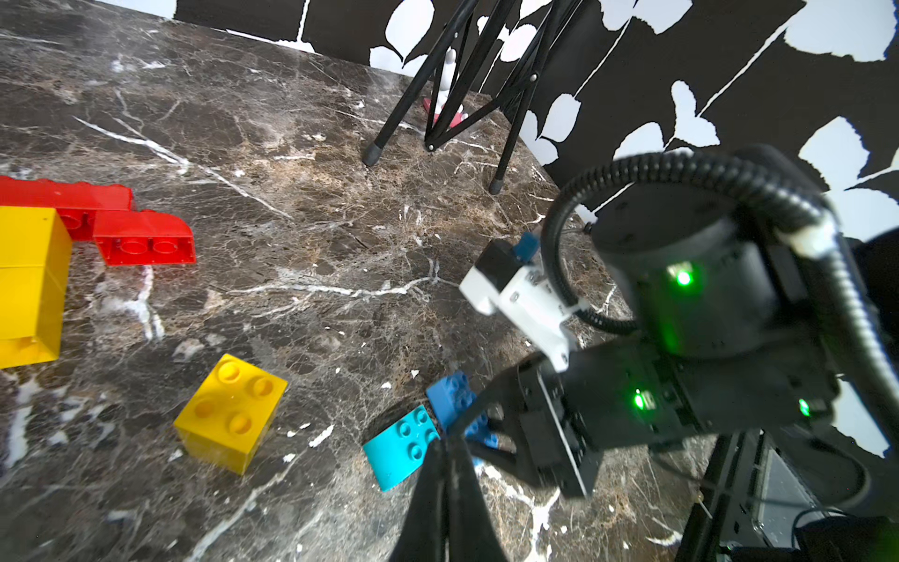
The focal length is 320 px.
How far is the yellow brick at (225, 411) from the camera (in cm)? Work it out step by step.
Real span ≈ 3.3 cm
Edge pixels: (194, 396), (265, 431)
Span in pixels = √((265 - 194)² + (431 - 396)²) = 79 px
Distance from the camera = focal length × real span / span in pixels = 320 × 3.3 / 79 = 13.4 cm
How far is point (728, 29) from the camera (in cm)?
47.7
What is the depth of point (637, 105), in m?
0.580
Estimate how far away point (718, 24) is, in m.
0.484
